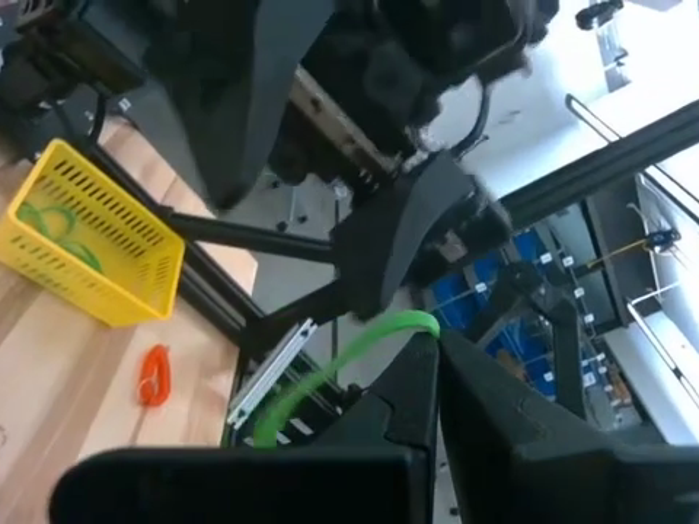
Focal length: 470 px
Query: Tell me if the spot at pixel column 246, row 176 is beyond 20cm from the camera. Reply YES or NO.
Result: NO
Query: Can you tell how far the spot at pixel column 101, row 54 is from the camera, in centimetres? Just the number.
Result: 41.6
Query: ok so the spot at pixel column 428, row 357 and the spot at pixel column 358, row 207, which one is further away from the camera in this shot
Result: spot at pixel column 358, row 207
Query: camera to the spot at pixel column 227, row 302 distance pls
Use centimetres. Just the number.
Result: 63.9
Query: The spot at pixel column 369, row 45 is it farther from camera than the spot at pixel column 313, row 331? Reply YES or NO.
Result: NO
